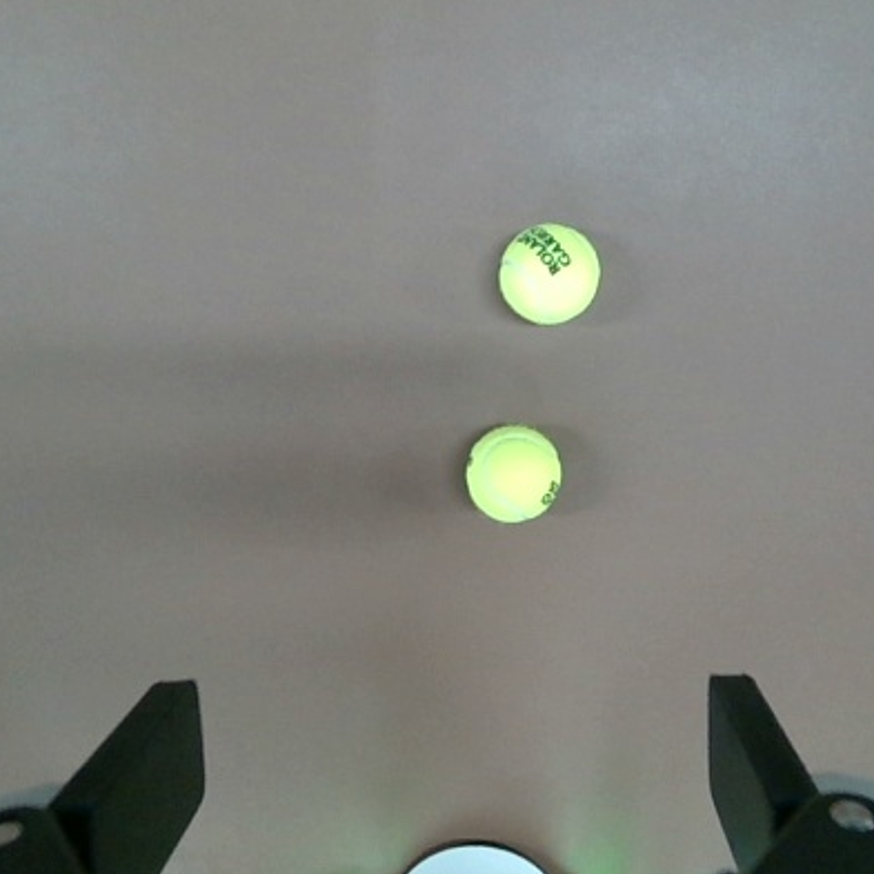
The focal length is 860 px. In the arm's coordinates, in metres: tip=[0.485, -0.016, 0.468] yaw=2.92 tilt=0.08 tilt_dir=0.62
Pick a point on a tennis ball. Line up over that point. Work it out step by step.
Tennis ball: pixel (548, 274)
Spot straight below the gripper: (526, 346)
Gap right in the picture ≈ 0.016 m
Gap up in the picture ≈ 0.055 m
Picture right, in the arm's axes = (cos(yaw), sin(yaw)) = (cos(2.92), sin(2.92)) = (-0.976, 0.220)
Picture up, in the arm's axes = (-sin(yaw), cos(yaw)) = (-0.220, -0.976)
Move = gap right × picture right + gap up × picture up = 0.016 × (-0.976, 0.220) + 0.055 × (-0.220, -0.976) = (-0.028, -0.050) m
Goal = tip + move = (0.485, -0.016) + (-0.028, -0.050) = (0.457, -0.066) m
Distance to move = √((-0.028)² + (-0.050)²) = 0.057 m
Lined up to begin with (within 0.02 m)? 0.057 ≥ 0.02, so no
